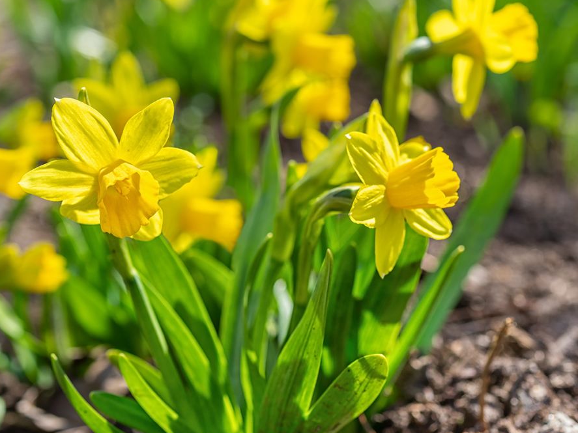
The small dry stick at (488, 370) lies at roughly 469 millimetres from the camera.
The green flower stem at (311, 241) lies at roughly 437 millimetres from the camera.
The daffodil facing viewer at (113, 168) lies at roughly 396 millimetres from the camera.
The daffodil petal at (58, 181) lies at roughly 393 millimetres from the camera.
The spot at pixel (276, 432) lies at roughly 439 millimetres from the camera.
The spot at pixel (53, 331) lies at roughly 582 millimetres from the camera.
